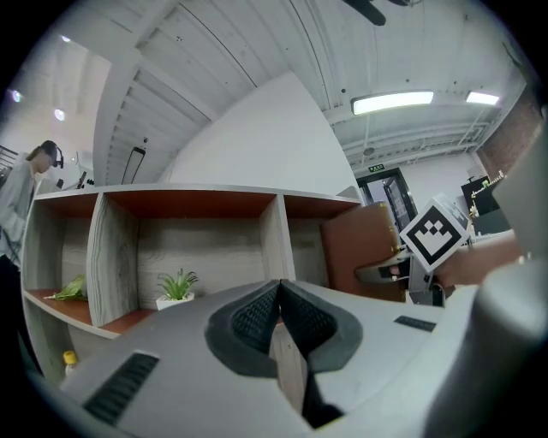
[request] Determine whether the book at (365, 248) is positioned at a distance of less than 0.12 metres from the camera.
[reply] no
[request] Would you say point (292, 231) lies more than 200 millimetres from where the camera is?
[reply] yes
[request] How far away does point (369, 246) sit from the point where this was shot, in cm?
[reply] About 20.7 centimetres from the camera.
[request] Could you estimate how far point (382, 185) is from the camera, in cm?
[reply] I'd estimate 267.9 centimetres.
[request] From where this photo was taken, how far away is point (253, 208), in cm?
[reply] I'd say 26.2 centimetres.
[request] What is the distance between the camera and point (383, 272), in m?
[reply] About 0.161 metres from the camera.
